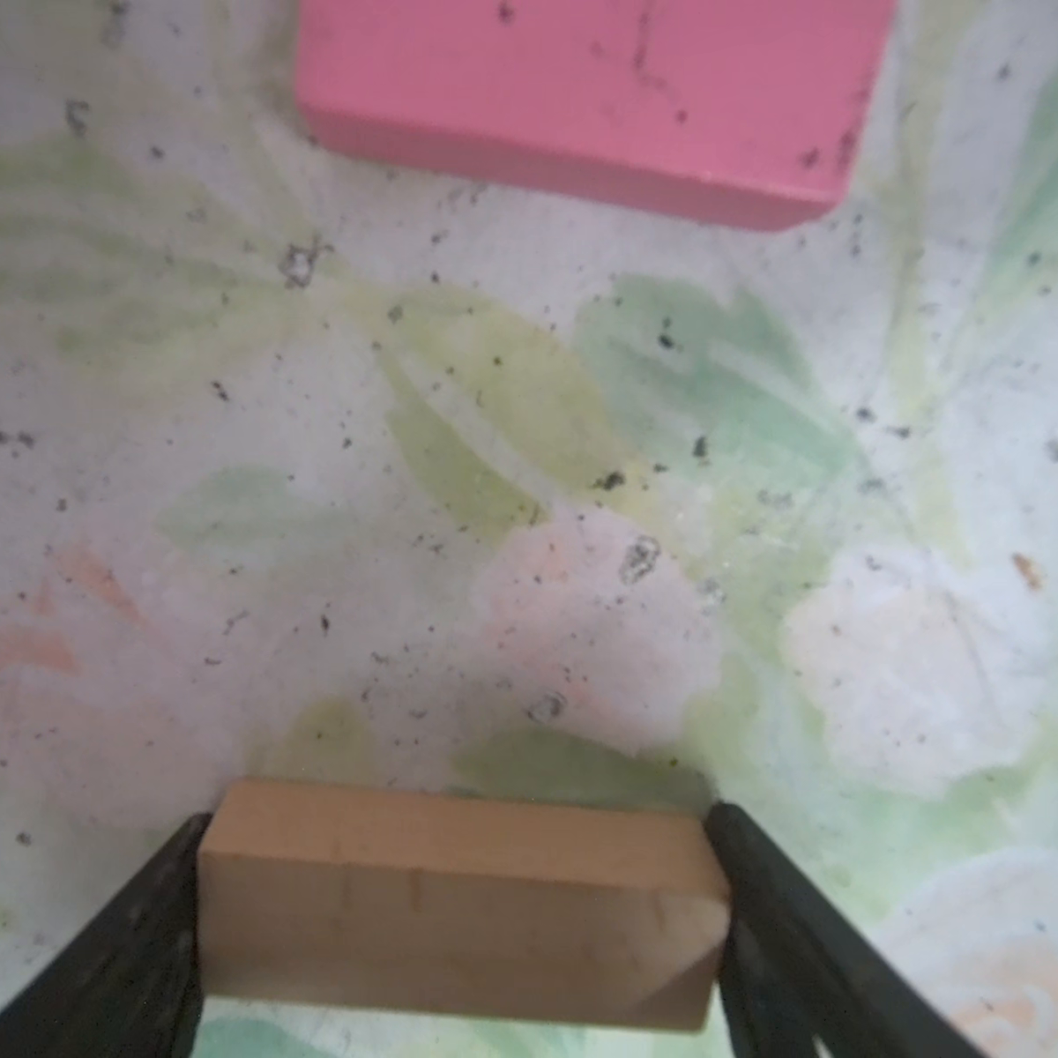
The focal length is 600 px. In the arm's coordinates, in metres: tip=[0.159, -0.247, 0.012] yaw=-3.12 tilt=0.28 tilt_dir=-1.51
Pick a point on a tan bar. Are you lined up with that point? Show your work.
Tan bar: pixel (376, 897)
Going straight down, the gripper lands at: (459, 853)
Error right in the image ≈ -0.011 m
Error up in the image ≈ 0.002 m
Image right, in the arm's axes = (cos(yaw), sin(yaw)) = (cos(-3.12), sin(-3.12)) = (-1.000, -0.022)
Image up, in the arm's axes = (-sin(yaw), cos(yaw)) = (0.022, -1.000)
Move = error right × image right + error up × image up = -0.011 × (-1.000, -0.022) + 0.002 × (0.022, -1.000) = (0.011, -0.002) m
Goal = tip + move = (0.159, -0.247) + (0.011, -0.002) = (0.170, -0.249) m
Length of the move = √(0.011² + (-0.002)²) = 0.011 m
Lined up (within 0.02 m)? 0.011 < 0.02, so yes
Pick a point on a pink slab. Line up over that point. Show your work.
Pink slab: pixel (694, 108)
Going straight down, the gripper lands at: (459, 853)
Error right in the image ≈ 0.025 m
Error up in the image ≈ 0.094 m
Image right, in the arm's axes = (cos(yaw), sin(yaw)) = (cos(-3.12), sin(-3.12)) = (-1.000, -0.022)
Image up, in the arm's axes = (-sin(yaw), cos(yaw)) = (0.022, -1.000)
Move = error right × image right + error up × image up = 0.025 × (-1.000, -0.022) + 0.094 × (0.022, -1.000) = (-0.023, -0.095) m
Goal = tip + move = (0.159, -0.247) + (-0.023, -0.095) = (0.136, -0.342) m
Length of the move = √((-0.023)² + (-0.095)²) = 0.098 m
Lined up already (within 0.02 m)? 0.098 ≥ 0.02, so no
